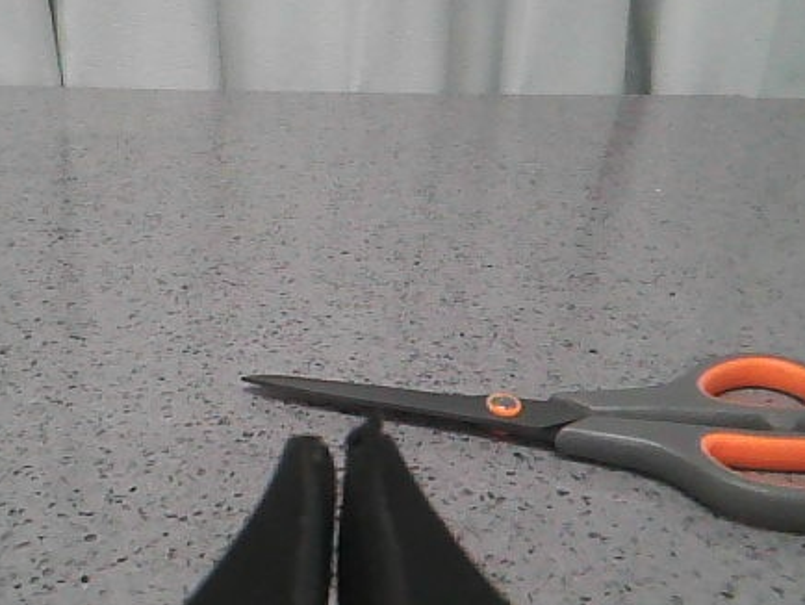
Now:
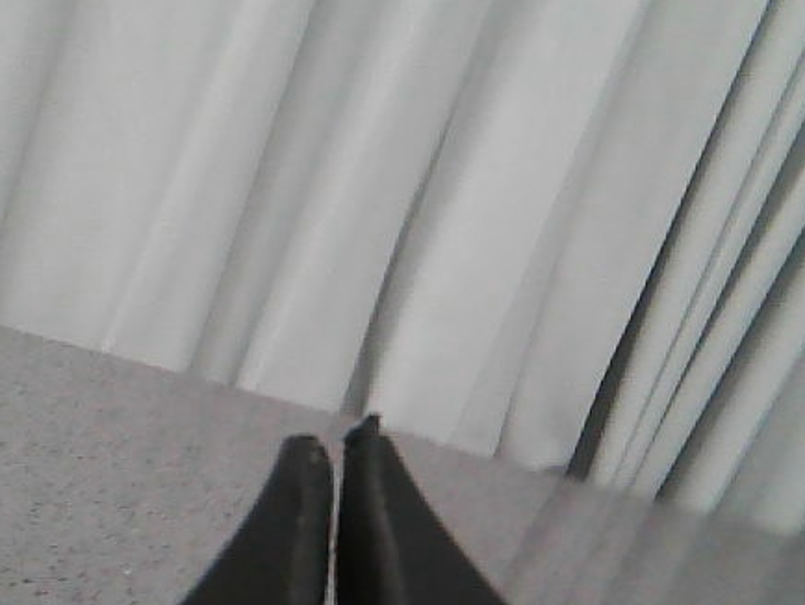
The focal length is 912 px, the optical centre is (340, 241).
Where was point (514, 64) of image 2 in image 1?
out of view
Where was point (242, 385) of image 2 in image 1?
[507, 93]
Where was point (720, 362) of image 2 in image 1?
out of view
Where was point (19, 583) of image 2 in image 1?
[344, 262]
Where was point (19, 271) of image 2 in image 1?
[248, 38]
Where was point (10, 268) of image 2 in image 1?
[238, 37]
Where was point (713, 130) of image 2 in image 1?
out of view
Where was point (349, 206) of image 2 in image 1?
out of view
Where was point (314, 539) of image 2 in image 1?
on the gripper
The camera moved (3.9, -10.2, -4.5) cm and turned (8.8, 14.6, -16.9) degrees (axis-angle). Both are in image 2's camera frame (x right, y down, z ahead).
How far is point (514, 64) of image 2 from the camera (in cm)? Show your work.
Match in image 1: out of view, so can't triangulate
Depth ~ 69.7 cm
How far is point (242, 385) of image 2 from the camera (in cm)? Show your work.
Match in image 1: (507, 93)
Lens distortion: small
Without the rotation = (507, 93) rotated by (-8.8, -14.6, 16.9) degrees = (289, 254)
Parallax in y = 254 - 385 = -131 px
Pixels from centre = 254 - 241 = 13 px
Depth = (focal length * move down - pixels from centre * move ahead) / parallax = (912 * (-10.2) - 13 * (-4.5)) / (-131) = (-9302.4 - (-58.5)) / (-131) = -9243.9 / (-131) = 70.6 cm
